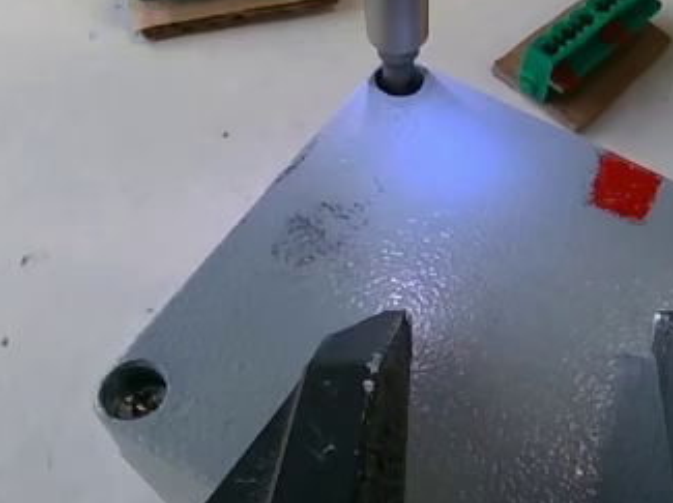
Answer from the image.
Between the point at (x=593, y=381) and the point at (x=245, y=170), the one that lies farther from the camera is the point at (x=245, y=170).
The flat grey square lid at (x=475, y=379) is at a depth of 10.3cm.
In this image, the depth of the point at (x=112, y=139) is roughly 19.7cm.
The depth of the point at (x=110, y=42) is 21.4cm.
The point at (x=386, y=290) lies at roughly 11.1cm from the camera.
The distance between the lens and the point at (x=620, y=218) is 11.6cm.
In the real scene, the point at (x=110, y=42) and the flat grey square lid at (x=475, y=379) are separated by 15.0cm, point to point.
The estimated depth of the point at (x=297, y=278) from the camera is 11.2cm.
